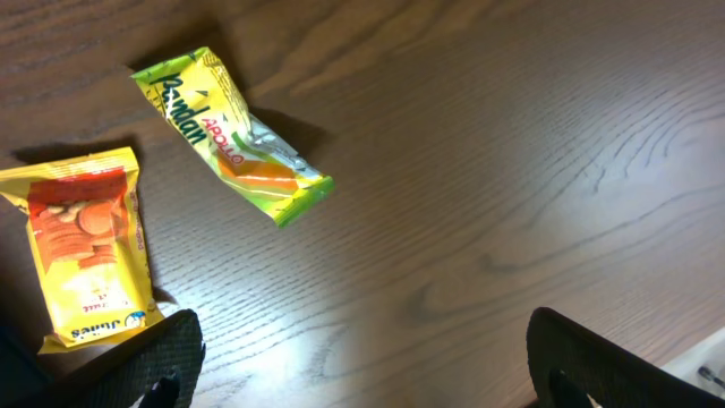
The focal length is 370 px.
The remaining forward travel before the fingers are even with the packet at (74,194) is 11.1cm.
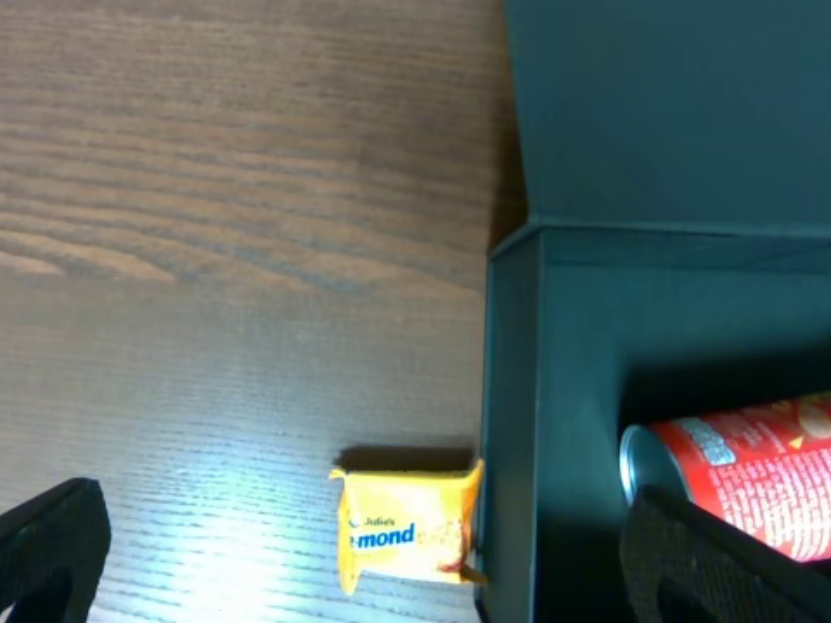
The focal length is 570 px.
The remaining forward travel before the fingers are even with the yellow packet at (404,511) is 12.4cm.
